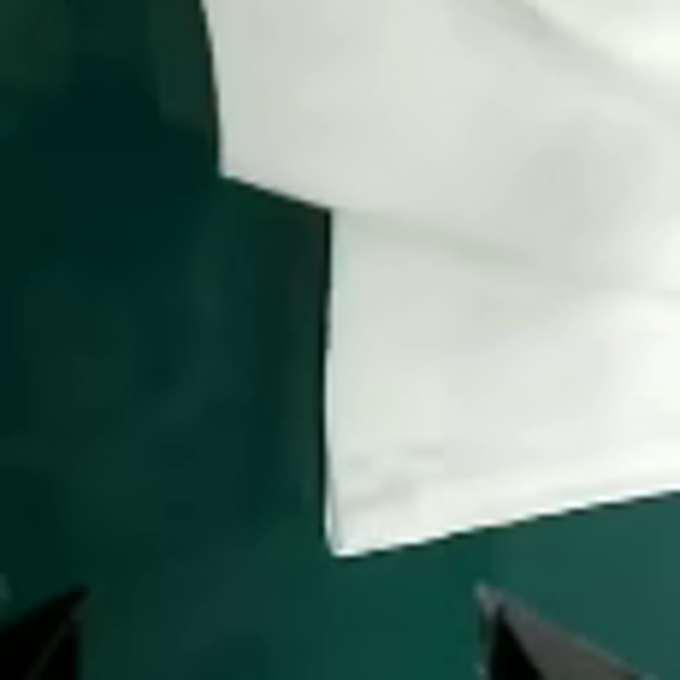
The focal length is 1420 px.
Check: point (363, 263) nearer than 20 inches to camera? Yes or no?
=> yes
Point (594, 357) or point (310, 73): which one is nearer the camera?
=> Point (310, 73) sits closer.
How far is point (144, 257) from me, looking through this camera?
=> Roughly 9.1 inches from the viewpoint.
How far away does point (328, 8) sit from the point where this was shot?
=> It's about 8.8 inches away.
